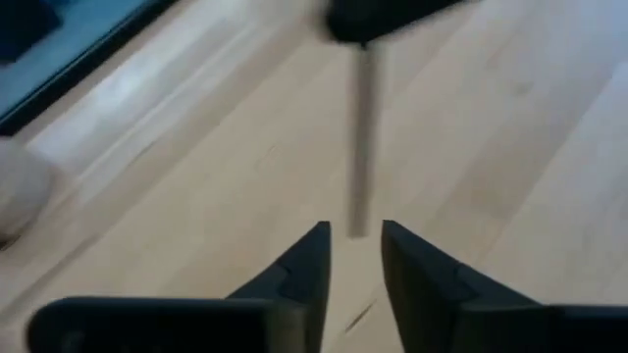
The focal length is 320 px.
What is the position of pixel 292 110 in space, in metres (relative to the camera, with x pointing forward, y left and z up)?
(0.330, 0.025, 0.072)

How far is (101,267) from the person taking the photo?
0.287 meters

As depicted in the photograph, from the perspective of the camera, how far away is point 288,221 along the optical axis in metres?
0.273

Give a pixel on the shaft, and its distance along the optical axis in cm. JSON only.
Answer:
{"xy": [362, 147], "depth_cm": 29.4}

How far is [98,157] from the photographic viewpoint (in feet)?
1.156

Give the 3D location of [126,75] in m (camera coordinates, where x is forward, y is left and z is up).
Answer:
(0.412, 0.250, 0.136)

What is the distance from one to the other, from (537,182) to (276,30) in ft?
1.079

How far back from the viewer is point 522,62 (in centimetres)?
30.4

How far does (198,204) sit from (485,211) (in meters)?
0.248

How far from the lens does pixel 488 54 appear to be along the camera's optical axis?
316 mm

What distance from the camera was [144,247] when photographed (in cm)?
28.8

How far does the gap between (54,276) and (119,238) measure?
0.066m

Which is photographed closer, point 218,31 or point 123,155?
point 123,155

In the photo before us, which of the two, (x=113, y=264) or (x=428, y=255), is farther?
(x=113, y=264)

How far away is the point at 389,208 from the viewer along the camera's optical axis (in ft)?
0.858

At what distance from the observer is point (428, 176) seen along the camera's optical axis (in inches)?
10.56

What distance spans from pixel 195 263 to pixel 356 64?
25.6 cm

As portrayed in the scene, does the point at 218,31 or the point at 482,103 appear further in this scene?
the point at 218,31
